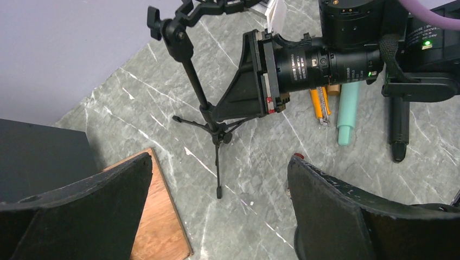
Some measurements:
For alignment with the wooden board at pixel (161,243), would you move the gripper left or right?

left

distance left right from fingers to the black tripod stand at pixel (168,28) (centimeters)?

left 4.8

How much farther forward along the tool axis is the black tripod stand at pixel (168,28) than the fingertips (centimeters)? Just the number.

11.5

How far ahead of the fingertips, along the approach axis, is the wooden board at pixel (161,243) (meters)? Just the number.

0.025

